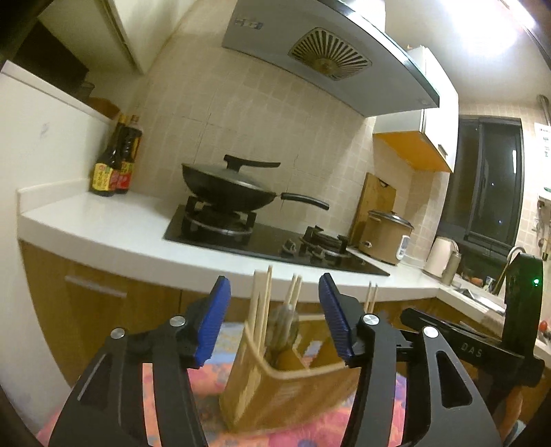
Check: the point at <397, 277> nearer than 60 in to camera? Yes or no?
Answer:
yes
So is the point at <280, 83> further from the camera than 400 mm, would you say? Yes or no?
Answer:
yes
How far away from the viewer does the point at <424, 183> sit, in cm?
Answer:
124.8
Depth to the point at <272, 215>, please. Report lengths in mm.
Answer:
1021
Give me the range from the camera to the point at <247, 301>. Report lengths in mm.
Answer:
388
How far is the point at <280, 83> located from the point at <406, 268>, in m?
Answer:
1.187
